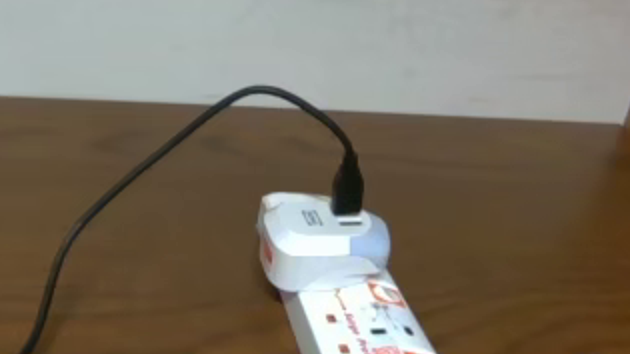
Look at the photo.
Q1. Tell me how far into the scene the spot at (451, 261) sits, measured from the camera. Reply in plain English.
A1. 0.457 m from the camera.

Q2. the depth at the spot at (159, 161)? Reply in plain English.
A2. It's 0.512 m away.

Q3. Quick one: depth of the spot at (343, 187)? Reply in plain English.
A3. 0.362 m or so.

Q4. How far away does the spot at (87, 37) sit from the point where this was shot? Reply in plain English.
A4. Depth: 0.566 m.

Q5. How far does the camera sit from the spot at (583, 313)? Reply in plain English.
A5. Depth: 0.430 m.

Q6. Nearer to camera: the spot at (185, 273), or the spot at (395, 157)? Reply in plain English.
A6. The spot at (185, 273) is closer to the camera.

